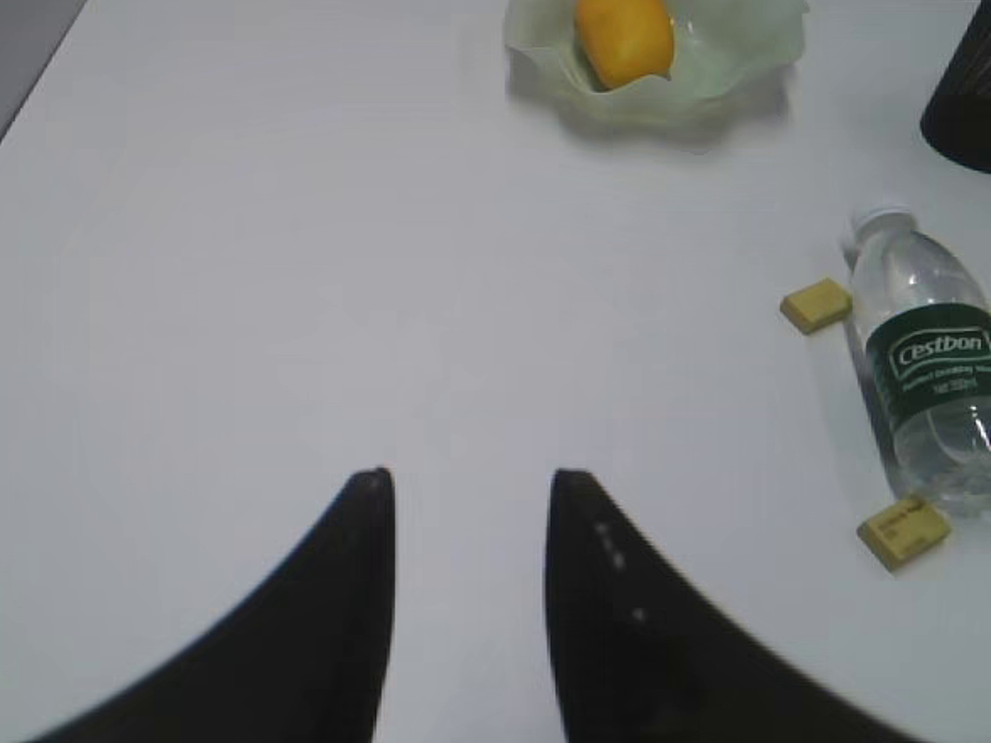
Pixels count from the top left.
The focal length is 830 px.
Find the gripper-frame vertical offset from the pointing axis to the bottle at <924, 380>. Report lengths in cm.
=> down by 9.1
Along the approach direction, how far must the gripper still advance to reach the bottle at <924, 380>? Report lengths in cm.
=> 23.6
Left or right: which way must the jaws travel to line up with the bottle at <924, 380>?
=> right
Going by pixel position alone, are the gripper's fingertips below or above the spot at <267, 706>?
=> above
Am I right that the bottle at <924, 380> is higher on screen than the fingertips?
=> yes
